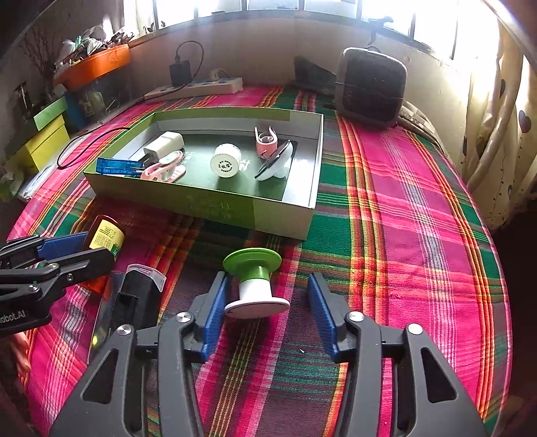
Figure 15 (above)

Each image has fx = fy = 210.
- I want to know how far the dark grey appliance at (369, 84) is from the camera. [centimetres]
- 24.2cm, roughly.
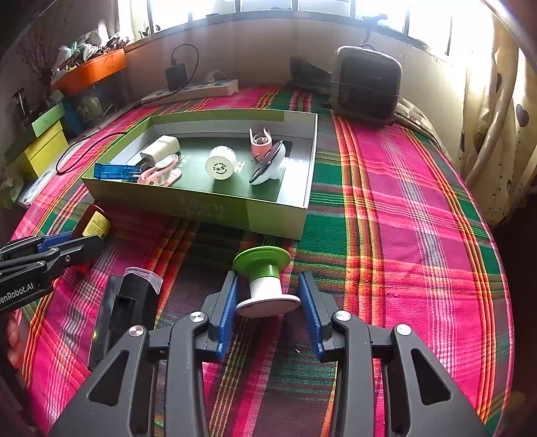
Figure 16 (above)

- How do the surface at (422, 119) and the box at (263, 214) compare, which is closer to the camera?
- The box at (263, 214) is nearer the lens.
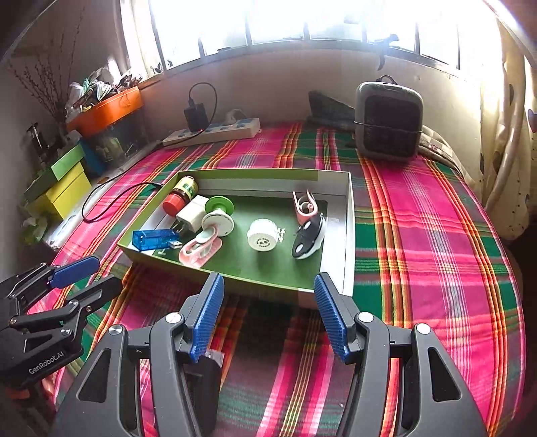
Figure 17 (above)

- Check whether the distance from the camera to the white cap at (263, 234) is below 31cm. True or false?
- True
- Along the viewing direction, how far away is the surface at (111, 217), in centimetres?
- Around 30.3cm.
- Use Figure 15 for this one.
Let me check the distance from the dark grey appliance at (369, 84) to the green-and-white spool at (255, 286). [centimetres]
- It comes to 33.7cm.
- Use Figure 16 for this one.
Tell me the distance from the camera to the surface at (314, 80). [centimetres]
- 38.8cm.
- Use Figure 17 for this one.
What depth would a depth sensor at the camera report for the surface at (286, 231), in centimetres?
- It's 21.9cm away.
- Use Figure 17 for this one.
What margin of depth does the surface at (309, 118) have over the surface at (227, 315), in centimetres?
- My estimate is 29.9cm.
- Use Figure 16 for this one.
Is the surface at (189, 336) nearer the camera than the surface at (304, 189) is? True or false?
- True
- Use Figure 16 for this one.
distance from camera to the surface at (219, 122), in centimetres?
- Somewhere near 23.7cm.
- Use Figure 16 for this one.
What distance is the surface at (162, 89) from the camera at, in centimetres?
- Looks like 47.2cm.
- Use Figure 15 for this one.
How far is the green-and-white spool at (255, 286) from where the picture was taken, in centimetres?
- Close to 10.1cm.
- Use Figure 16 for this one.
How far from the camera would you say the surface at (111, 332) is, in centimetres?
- It's roughly 8.4cm from the lens.
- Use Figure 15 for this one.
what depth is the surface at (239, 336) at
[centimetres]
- It's about 10.7cm away.
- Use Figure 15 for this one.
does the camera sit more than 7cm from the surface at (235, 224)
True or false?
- True
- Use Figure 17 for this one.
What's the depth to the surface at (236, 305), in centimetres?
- The depth is 16.9cm.
